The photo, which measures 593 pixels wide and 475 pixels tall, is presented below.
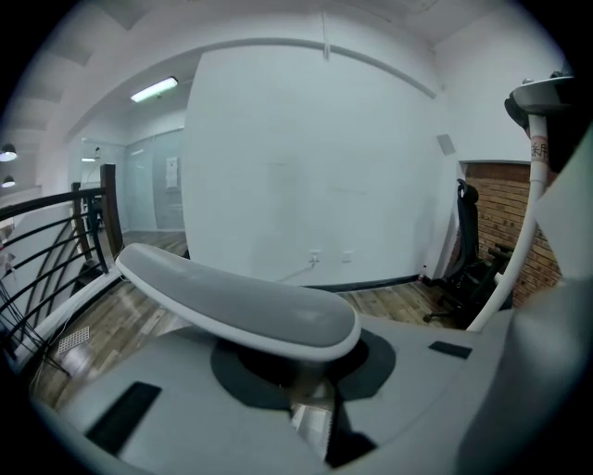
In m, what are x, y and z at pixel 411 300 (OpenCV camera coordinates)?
(1.118, 0.631, 1.091)

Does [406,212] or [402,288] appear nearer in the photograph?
[406,212]

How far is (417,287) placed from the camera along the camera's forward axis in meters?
1.259

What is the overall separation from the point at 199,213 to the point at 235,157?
19.26 inches

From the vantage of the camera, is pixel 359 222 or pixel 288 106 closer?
pixel 288 106

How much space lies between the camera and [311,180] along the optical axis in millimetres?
934

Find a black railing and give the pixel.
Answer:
[77, 195]

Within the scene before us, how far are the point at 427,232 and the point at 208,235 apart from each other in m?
2.078

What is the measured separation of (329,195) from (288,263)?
61.5 cm

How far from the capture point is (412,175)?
3.249 feet

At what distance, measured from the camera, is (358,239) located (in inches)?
43.76

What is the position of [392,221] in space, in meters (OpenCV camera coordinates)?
(0.825, -0.133, 1.097)

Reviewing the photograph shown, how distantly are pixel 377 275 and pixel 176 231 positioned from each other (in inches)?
142.71

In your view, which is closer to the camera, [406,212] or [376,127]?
[376,127]

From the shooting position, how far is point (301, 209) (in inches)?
38.89

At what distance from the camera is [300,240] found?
3.473ft

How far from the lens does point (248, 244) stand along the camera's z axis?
1023 millimetres

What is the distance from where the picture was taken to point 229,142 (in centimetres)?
79.2
